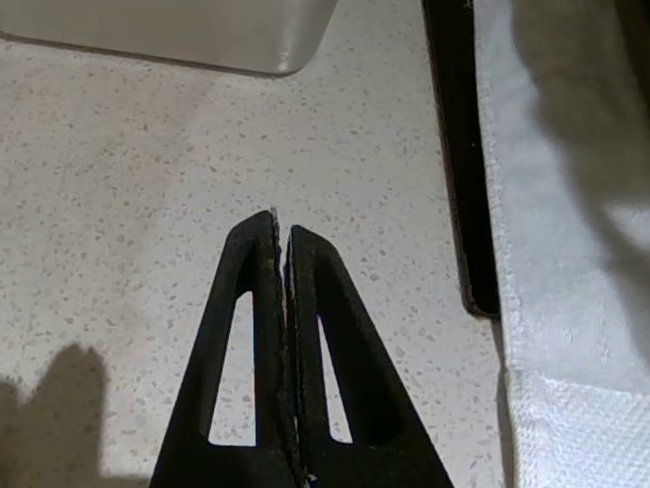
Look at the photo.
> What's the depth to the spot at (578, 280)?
0.364 m
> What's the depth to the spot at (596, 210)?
0.392 m
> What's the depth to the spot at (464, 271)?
0.364 m
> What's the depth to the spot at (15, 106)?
0.362 m
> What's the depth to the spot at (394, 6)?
0.477 m
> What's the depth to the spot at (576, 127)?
0.425 m
